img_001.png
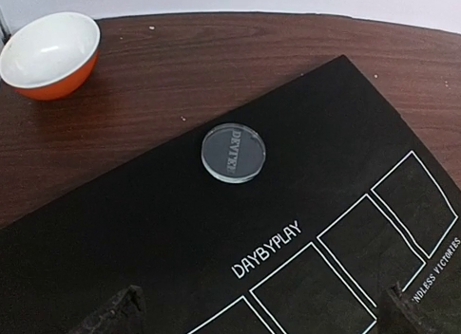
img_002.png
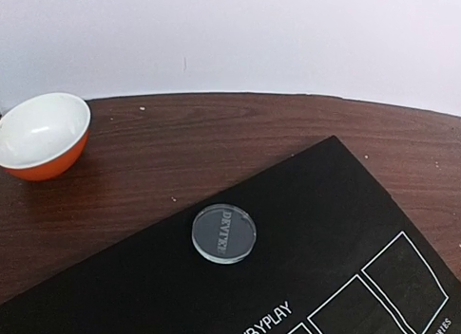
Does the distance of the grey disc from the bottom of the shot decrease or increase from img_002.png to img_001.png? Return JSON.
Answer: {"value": "increase"}
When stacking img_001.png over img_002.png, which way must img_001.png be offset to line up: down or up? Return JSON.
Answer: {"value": "down"}
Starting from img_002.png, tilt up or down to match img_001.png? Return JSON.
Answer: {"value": "down"}
